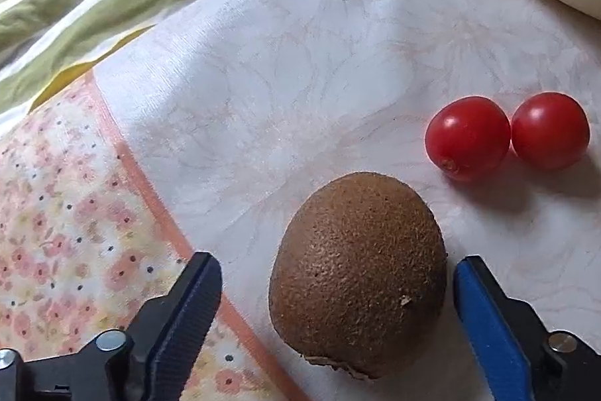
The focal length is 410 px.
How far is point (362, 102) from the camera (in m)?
0.168
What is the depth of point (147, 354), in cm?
6.8
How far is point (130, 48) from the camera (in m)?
0.190
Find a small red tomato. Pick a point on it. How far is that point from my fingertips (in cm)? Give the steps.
Where the fingertips would meet: at (337, 261), depth ~ 13.1 cm
Small red tomato: at (467, 137), depth ~ 13.6 cm
Ahead = object depth - fingertip depth = 13.6 - 13.1 = 0.5 cm
Right of the fingertips ~ 4.5 cm
Down from the fingertips ~ -4.1 cm
Straight-line distance = sqrt(ahead**2 + right**2 + down**2) = sqrt(0.5**2 + 4.5**2 + (-4.1)**2) = 6.1 cm
